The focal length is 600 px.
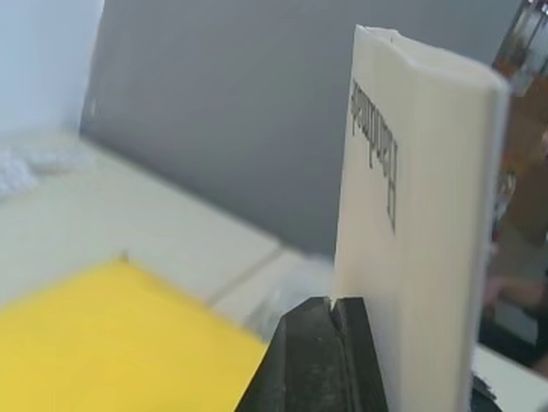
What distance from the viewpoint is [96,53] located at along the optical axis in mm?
989

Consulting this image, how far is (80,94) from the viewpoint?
0.964 meters

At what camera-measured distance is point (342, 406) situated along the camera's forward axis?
2.45 inches

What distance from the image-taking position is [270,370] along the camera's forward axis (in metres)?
0.070

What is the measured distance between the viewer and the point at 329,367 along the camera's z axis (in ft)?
0.220

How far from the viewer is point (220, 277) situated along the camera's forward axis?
636 mm

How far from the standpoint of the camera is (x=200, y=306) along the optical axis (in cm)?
54.7
